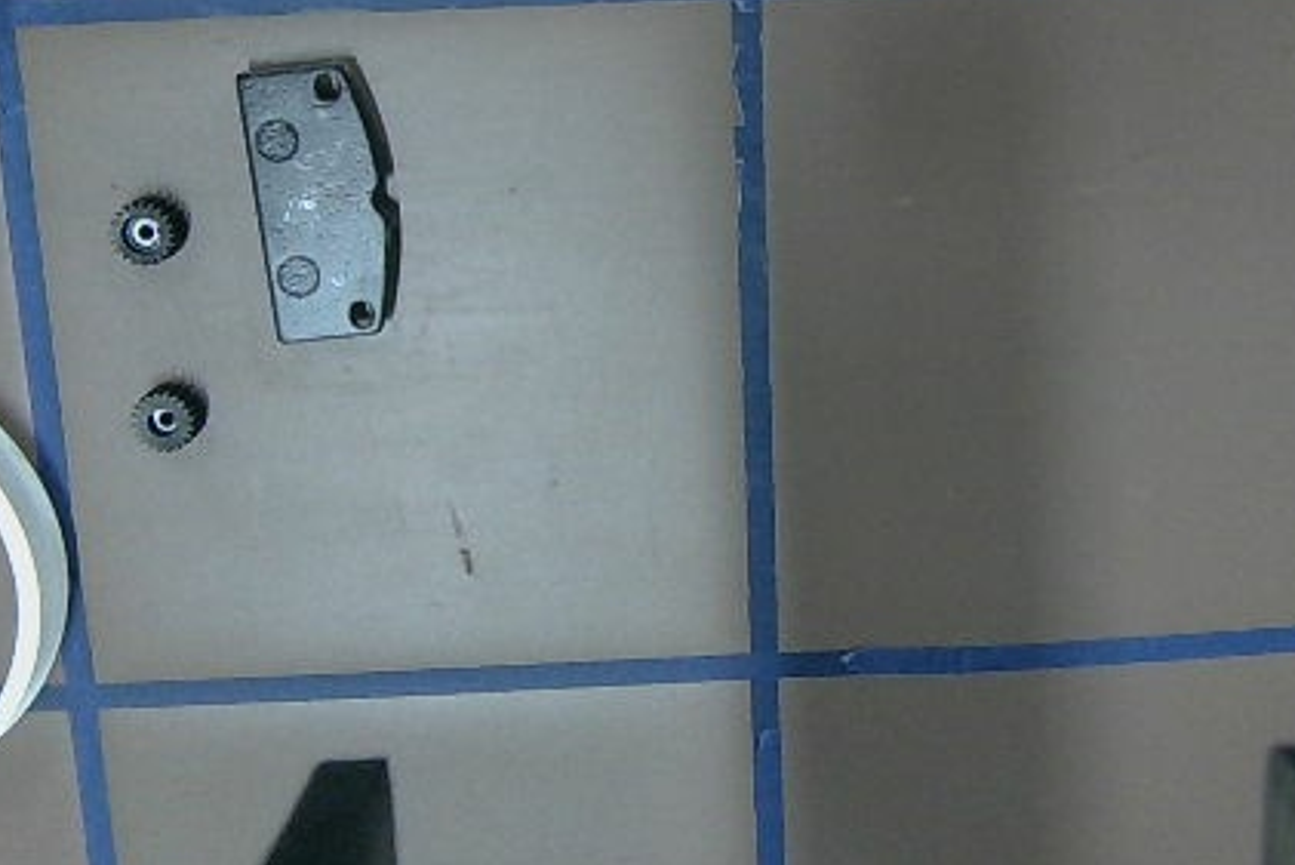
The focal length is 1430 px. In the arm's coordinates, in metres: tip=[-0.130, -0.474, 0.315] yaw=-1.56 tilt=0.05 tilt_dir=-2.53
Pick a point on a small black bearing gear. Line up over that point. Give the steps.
Small black bearing gear: at (152, 229)
Where the gripper would land: (728, 293)
Offset right in the picture ≈ -0.189 m
Offset up in the picture ≈ 0.027 m
Picture right, in the arm's axes = (cos(yaw), sin(yaw)) = (cos(-1.56), sin(-1.56)) = (0.011, -1.000)
Picture up, in the arm's axes = (-sin(yaw), cos(yaw)) = (1.000, 0.011)
Move = offset right * picture right + offset up * picture up = -0.189 * (0.011, -1.000) + 0.027 * (1.000, 0.011) = (0.025, 0.189) m
Goal = tip + move = (-0.130, -0.474) + (0.025, 0.189) = (-0.105, -0.285) m
Distance to move = sqrt(0.025^2 + 0.189^2) = 0.191 m
Lined up to begin with (within 0.02 m)? 0.191 >= 0.02, so no
